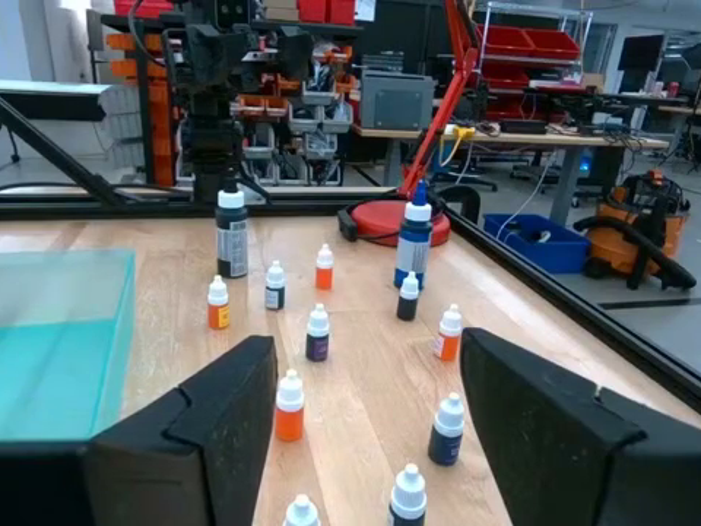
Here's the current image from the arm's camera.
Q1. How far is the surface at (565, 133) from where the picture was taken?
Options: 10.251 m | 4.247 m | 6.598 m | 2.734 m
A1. 2.734 m

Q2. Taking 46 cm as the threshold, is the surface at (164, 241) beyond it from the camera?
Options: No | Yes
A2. Yes

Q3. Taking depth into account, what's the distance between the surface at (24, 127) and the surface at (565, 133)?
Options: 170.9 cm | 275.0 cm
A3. 275.0 cm

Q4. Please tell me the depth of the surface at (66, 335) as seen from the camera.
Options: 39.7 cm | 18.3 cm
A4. 39.7 cm

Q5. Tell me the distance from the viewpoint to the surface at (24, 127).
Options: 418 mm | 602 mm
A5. 602 mm

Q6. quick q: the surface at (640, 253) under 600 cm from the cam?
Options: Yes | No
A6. Yes

